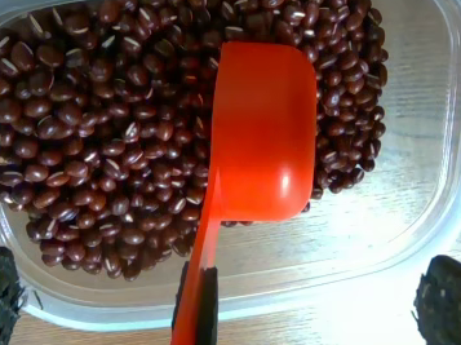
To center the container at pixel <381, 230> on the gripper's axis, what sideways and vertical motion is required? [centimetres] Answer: 8.5 cm right and 7.9 cm down.
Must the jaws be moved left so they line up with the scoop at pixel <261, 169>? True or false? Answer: False.
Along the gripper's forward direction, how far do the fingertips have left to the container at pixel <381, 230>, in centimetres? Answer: 11.1 cm.
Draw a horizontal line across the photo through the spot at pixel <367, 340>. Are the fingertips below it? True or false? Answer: False.
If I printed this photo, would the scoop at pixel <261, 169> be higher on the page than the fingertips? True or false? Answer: True.
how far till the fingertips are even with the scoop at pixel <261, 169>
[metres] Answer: 0.031 m.
